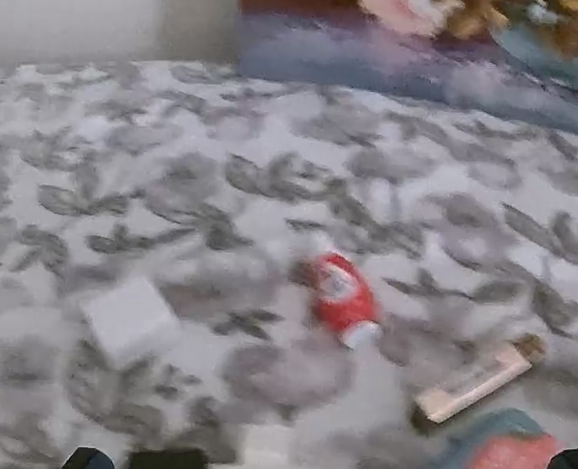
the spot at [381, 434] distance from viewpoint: 235mm
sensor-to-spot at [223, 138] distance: 422mm
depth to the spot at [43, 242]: 347mm
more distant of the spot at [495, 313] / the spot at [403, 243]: the spot at [403, 243]
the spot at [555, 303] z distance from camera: 284mm
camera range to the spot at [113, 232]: 348mm
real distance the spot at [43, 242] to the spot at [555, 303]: 351mm
